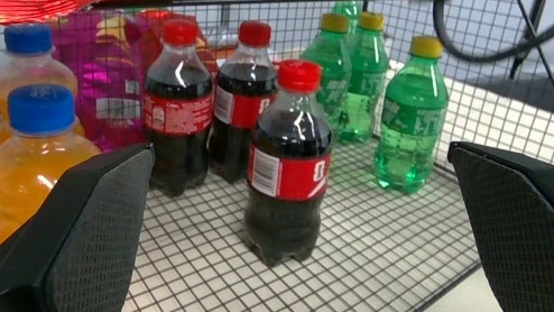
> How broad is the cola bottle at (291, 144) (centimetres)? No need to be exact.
About 6 cm, judging by the image.
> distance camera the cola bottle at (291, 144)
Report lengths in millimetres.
The depth is 313 mm.
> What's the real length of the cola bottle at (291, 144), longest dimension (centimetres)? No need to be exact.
16 cm end to end.
